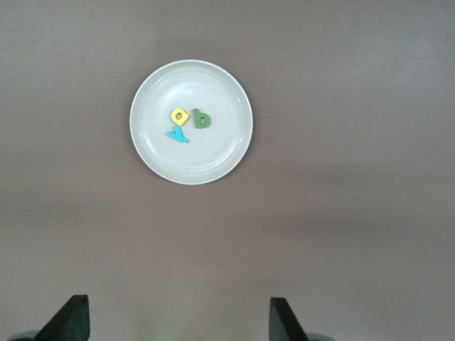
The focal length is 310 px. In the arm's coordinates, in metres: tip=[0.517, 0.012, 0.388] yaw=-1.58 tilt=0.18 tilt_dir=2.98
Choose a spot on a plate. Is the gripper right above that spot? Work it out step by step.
Plate: at (188, 153)
Going straight down, the gripper lands at: (199, 162)
Gap right in the image ~ -0.017 m
Gap up in the image ~ 0.017 m
Image right, in the arm's axes = (cos(yaw), sin(yaw)) = (cos(-1.58), sin(-1.58)) = (-0.009, -1.000)
Image up, in the arm's axes = (-sin(yaw), cos(yaw)) = (1.000, -0.009)
Move = gap right * image right + gap up * image up = -0.017 * (-0.009, -1.000) + 0.017 * (1.000, -0.009) = (0.017, 0.017) m
Target = tip + move = (0.517, 0.012) + (0.017, 0.017) = (0.534, 0.029) m
Distance to move = sqrt(0.017**2 + 0.017**2) = 0.024 m
Lined up (within 0.02 m)? 0.024 >= 0.02, so no
